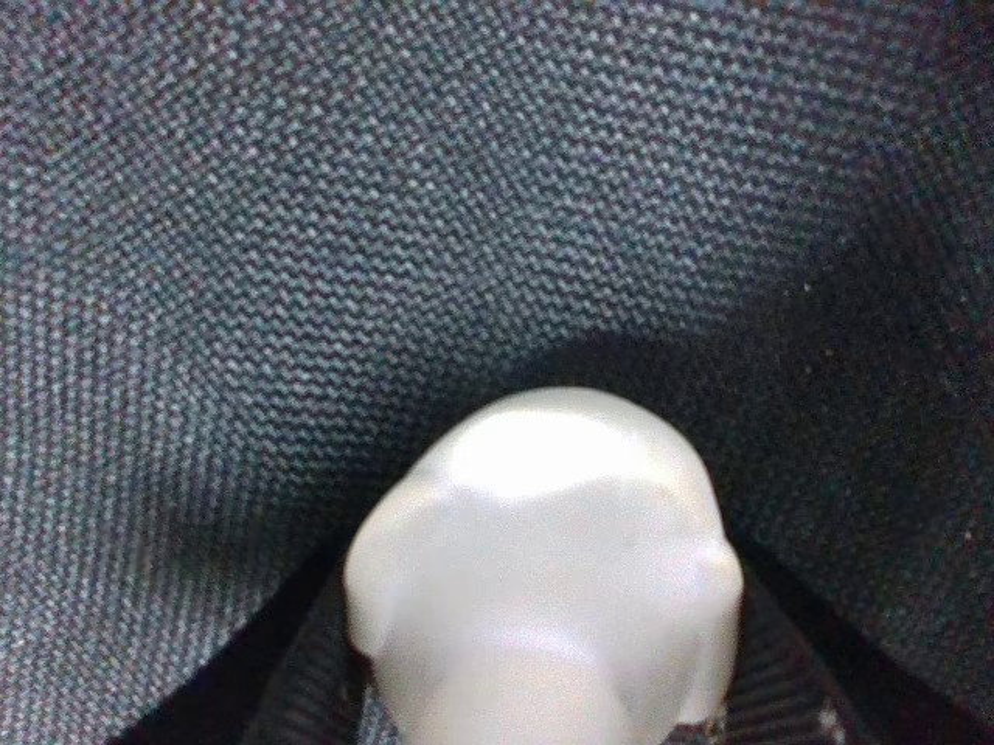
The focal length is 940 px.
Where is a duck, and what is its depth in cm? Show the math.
Location: (544, 576)
Opposite edges: (345, 566), (740, 566)
Apparent size = 740 - 345 = 395 px
Real size: about 4.2 cm
Depth = focal length * real size / apparent size = 940 * 4.2 / 395 = 10.0 cm
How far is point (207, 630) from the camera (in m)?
0.14
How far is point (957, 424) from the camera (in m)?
0.12
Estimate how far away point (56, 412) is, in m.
0.13
